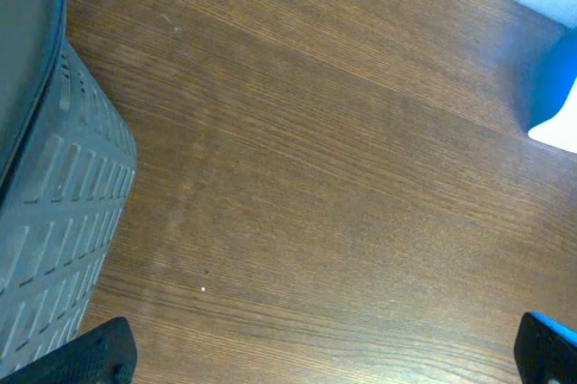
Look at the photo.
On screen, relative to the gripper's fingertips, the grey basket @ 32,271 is higher.
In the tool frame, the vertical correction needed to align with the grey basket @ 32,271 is 3 cm down.
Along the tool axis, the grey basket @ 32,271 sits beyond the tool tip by 6 cm.
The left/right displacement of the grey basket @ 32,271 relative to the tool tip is 13 cm left.
